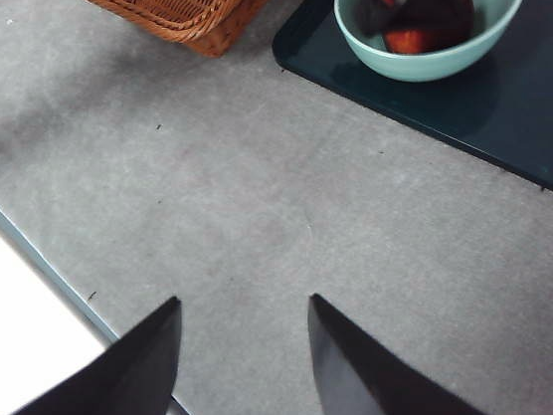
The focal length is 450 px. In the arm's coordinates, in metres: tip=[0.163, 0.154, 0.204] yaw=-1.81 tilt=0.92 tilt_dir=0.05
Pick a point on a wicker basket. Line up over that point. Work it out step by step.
Wicker basket: pixel (205, 19)
Spot straight below the gripper: (347, 386)
Error right in the picture ≈ -0.072 m
Error up in the picture ≈ 0.266 m
Picture right, in the arm's axes = (cos(yaw), sin(yaw)) = (cos(-1.81), sin(-1.81)) = (-0.237, -0.972)
Picture up, in the arm's axes = (-sin(yaw), cos(yaw)) = (0.972, -0.237)
Move = error right * picture right + error up * picture up = -0.072 * (-0.237, -0.972) + 0.266 * (0.972, -0.237) = (0.276, 0.007) m
Goal = tip + move = (0.163, 0.154) + (0.276, 0.007) = (0.439, 0.161) m
Distance to move = sqrt(0.276^2 + 0.007^2) = 0.276 m
Lined up before the move (within 0.02 m)? 0.276 >= 0.02, so no
